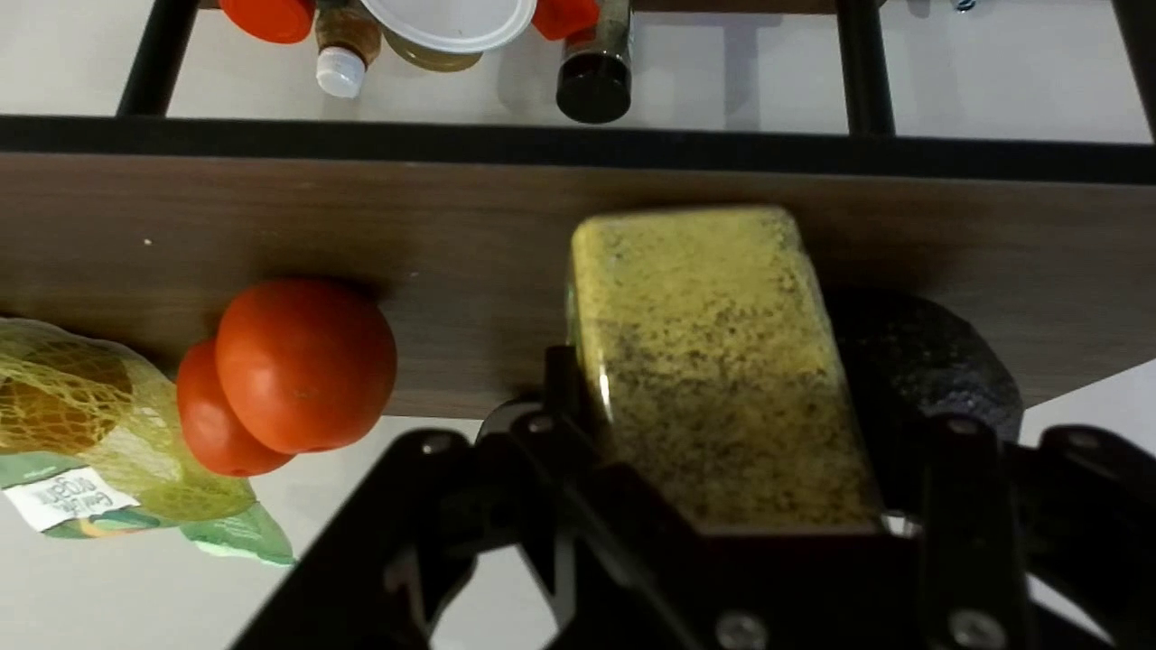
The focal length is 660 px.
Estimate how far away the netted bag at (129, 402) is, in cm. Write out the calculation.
Physical size ≈ 5.5 cm
Edges: (101, 476), (146, 361)
Size in the image = √((146 - 101)² + (476 - 361)²) = 123 px
Depth = focal length · physical size / size in the image = 660 · 5.5 / 123 = 29.5 cm
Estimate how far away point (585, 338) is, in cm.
14.7
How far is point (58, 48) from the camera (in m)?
0.670
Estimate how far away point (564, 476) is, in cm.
10.1
